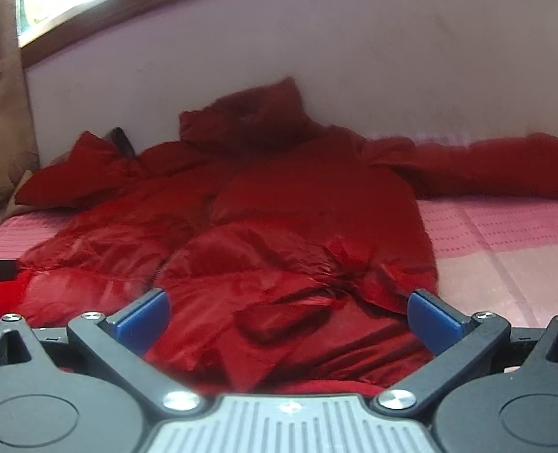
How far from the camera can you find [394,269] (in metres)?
0.229

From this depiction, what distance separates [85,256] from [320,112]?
41.6cm

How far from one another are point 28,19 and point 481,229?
112.7cm

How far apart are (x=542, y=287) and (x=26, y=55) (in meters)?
1.107

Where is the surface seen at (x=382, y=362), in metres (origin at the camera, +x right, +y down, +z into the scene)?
(0.052, 0.070, 0.176)

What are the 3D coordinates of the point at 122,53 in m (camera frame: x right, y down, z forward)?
(-0.319, -0.341, 0.640)

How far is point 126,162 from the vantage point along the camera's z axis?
0.555 meters

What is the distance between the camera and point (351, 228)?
297 millimetres

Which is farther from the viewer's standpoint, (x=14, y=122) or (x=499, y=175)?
(x=14, y=122)

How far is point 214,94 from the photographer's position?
61.9 centimetres

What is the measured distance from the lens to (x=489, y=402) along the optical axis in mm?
49

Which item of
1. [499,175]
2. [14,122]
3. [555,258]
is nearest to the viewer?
[555,258]

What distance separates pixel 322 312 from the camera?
7.73 inches

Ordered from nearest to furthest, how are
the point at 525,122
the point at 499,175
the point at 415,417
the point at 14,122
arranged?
the point at 415,417, the point at 499,175, the point at 525,122, the point at 14,122

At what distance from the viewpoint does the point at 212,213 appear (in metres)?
0.379

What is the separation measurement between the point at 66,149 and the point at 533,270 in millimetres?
964

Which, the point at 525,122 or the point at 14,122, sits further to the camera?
the point at 14,122

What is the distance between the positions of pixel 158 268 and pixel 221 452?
267 millimetres

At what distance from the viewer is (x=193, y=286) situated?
25.6 centimetres

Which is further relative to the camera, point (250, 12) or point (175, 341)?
point (250, 12)

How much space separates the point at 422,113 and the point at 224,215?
35.2cm

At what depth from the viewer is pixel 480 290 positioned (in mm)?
242

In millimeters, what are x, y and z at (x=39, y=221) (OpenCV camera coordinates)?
(-441, -2, 579)
